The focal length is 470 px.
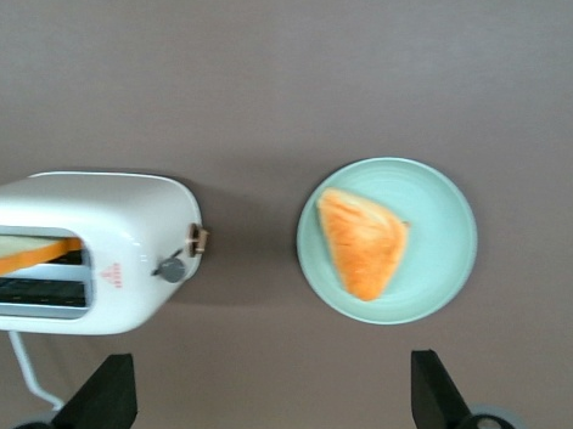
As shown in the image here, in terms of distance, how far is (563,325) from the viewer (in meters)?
0.546

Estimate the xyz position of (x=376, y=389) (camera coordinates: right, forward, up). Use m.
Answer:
(0.114, 0.597, -0.220)

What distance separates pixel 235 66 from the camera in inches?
20.68

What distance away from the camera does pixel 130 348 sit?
629mm

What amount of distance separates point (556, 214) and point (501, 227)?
6.2 cm

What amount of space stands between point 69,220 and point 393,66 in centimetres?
36.1

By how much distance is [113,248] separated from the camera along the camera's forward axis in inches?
16.59

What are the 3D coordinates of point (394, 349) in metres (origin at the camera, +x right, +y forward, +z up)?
(0.134, 0.581, -0.166)

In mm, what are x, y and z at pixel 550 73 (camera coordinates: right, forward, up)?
(285, 483, 152)

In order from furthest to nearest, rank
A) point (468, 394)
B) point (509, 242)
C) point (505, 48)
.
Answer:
1. point (468, 394)
2. point (509, 242)
3. point (505, 48)

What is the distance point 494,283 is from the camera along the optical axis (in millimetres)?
545

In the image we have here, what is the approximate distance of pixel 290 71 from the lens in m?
0.518

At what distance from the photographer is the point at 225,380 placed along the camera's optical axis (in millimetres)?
622

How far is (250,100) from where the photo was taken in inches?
20.95

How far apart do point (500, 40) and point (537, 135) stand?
0.366 ft

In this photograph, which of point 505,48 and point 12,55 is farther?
point 12,55

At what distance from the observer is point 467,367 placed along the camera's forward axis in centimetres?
57.4

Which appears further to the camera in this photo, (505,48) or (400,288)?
(400,288)

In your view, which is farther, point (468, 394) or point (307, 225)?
point (468, 394)

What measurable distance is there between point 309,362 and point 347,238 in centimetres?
18.8

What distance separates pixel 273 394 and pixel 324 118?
0.358 meters

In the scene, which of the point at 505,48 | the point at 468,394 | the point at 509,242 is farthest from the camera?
the point at 468,394

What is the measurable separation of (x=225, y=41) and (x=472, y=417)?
1.621ft
